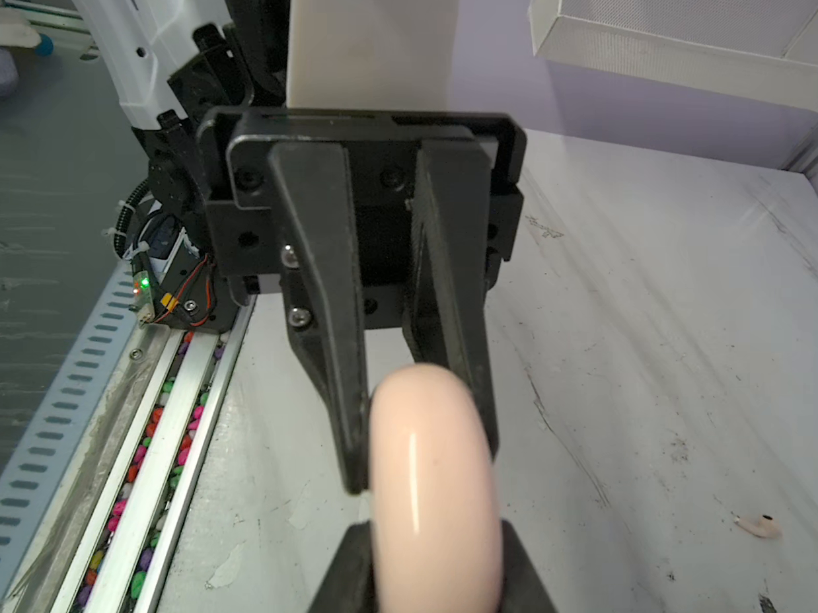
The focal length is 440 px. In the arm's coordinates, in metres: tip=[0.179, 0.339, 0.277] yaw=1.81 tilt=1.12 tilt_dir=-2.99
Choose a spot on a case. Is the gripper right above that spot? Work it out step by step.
Case: at (433, 456)
Spot straight below the gripper: (427, 548)
Offset right in the picture ≈ -0.005 m
Offset up in the picture ≈ 0.006 m
Picture right, in the arm's axes = (cos(yaw), sin(yaw)) = (cos(1.81), sin(1.81)) = (-0.237, 0.972)
Picture up, in the arm's axes = (-sin(yaw), cos(yaw)) = (-0.972, -0.237)
Move = offset right * picture right + offset up * picture up = -0.005 * (-0.237, 0.972) + 0.006 * (-0.972, -0.237) = (-0.005, -0.006) m
Target = tip + move = (0.179, 0.339) + (-0.005, -0.006) = (0.174, 0.333) m
Length of the move = sqrt((-0.005)^2 + (-0.006)^2) = 0.008 m
Lined up (within 0.02 m)? 0.008 < 0.02, so yes
